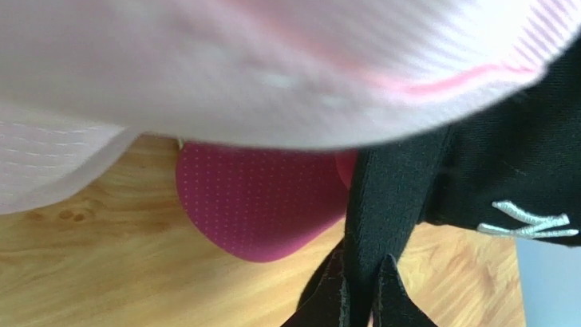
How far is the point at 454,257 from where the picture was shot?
0.540m

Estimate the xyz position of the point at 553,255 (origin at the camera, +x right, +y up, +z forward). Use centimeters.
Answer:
(40.8, -14.2, 74.8)

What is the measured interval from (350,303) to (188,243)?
6.66 inches

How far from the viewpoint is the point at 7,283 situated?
194 mm

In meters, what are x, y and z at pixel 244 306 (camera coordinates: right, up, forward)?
(-0.024, -0.078, 0.283)

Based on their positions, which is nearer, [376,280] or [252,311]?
[376,280]

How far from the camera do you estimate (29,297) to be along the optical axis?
199mm

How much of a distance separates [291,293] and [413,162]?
19.4 cm

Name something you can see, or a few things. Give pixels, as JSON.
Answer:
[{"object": "magenta cap", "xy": [261, 202]}]

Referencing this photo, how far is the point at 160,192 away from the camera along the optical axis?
25.2 centimetres

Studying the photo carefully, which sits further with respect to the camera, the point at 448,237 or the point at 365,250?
the point at 448,237

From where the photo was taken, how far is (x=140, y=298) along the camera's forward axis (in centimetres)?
23.4

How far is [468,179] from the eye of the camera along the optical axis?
16.2 centimetres

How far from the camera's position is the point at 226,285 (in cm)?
27.5

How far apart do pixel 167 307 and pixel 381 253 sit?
0.145 meters

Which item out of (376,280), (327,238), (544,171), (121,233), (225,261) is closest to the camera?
(376,280)

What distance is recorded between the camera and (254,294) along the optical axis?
0.955 ft
